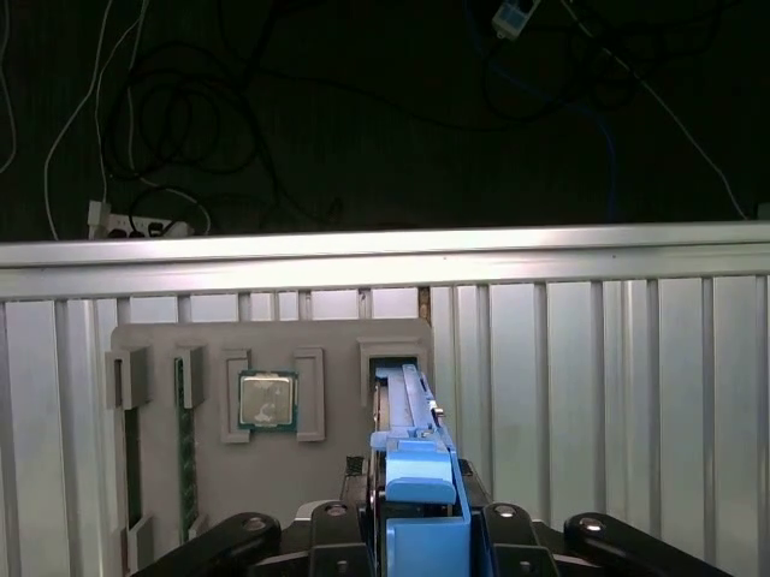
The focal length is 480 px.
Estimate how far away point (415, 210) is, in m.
1.154
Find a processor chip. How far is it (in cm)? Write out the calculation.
Pixel: (266, 393)
Edges: (266, 428), (268, 371)
Apparent span = √((268 - 266)² + (428 - 371)²) = 57 px
Real span ≈ 3.6 cm
Distance from the camera = focal length · real span / apparent span = 480 · 3.6 / 57 = 30.3 cm
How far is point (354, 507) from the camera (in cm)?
11.0
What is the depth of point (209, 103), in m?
1.128
